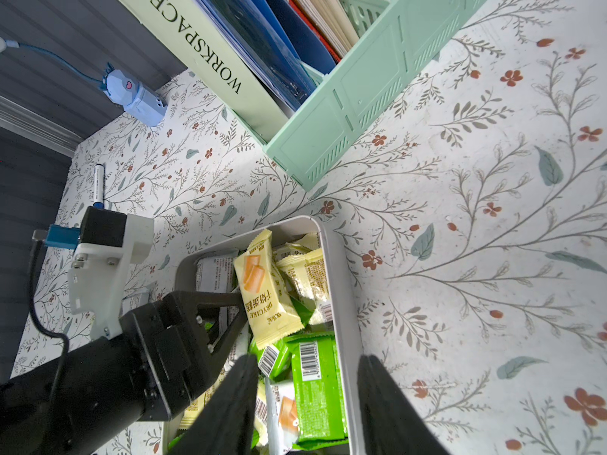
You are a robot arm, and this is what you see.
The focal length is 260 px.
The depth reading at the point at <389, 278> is 24.1 centimeters.
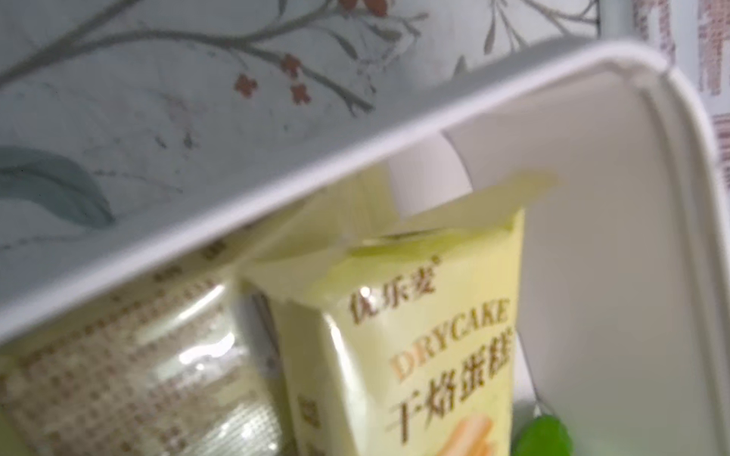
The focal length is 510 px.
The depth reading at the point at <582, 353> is 11.3 centimeters.
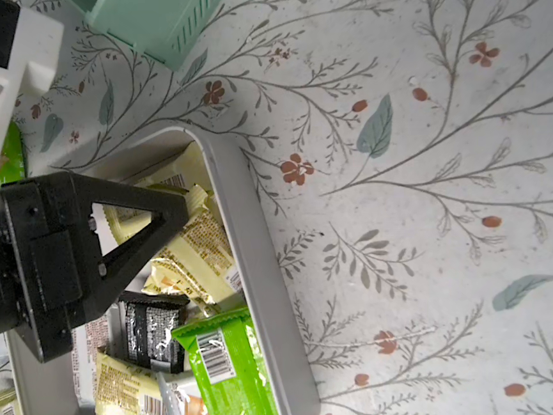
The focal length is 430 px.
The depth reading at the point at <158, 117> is 30.5 centimeters.
